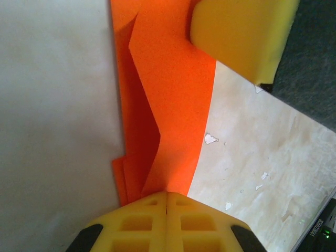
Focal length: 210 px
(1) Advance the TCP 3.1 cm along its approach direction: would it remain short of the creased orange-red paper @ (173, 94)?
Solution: No
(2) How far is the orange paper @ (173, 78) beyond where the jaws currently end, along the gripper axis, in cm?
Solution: 1.4 cm
